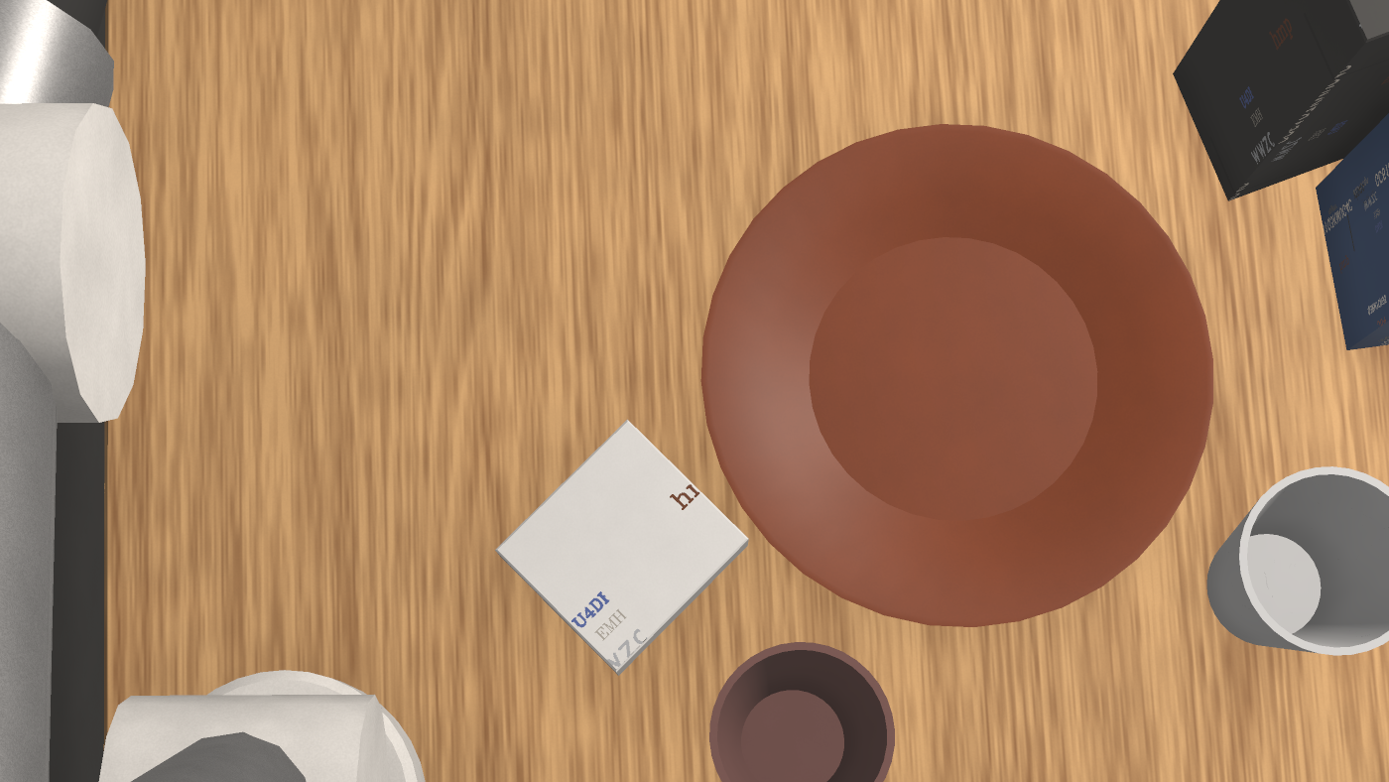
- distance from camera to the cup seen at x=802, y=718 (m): 0.937
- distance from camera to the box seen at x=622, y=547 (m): 0.927
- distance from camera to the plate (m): 0.963
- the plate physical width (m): 0.216
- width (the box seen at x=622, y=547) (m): 0.077
